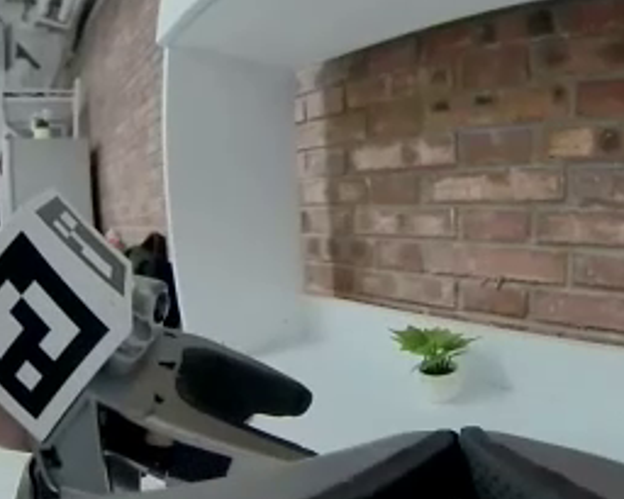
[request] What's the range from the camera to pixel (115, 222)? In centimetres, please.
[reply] The camera is 231.7 centimetres from pixel (115, 222).
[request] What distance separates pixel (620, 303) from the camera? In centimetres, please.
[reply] 37.0 centimetres from the camera.
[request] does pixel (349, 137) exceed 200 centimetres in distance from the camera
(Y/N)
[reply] N
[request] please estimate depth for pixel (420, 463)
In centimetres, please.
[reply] 8.5 centimetres, roughly.
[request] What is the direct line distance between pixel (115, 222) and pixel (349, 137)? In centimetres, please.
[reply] approx 203.9 centimetres
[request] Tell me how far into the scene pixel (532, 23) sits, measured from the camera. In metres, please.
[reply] Its depth is about 0.412 metres.
